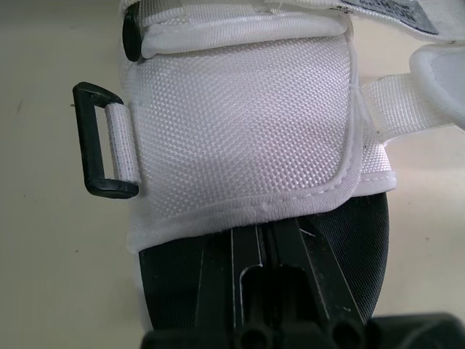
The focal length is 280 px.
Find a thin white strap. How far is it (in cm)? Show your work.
Position in the image: (125, 165)
Edges: (116, 103), (128, 181)
Span in the image = sqrt((128 - 116)^2 + (181 - 103)^2) = 79 px
Real span ≈ 2.6 cm
Distance from the camera = focal length * real span / span in the image = 280 * 2.6 / 79 = 9.2 cm
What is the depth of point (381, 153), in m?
0.096
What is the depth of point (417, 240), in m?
0.164
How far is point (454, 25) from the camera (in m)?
0.108
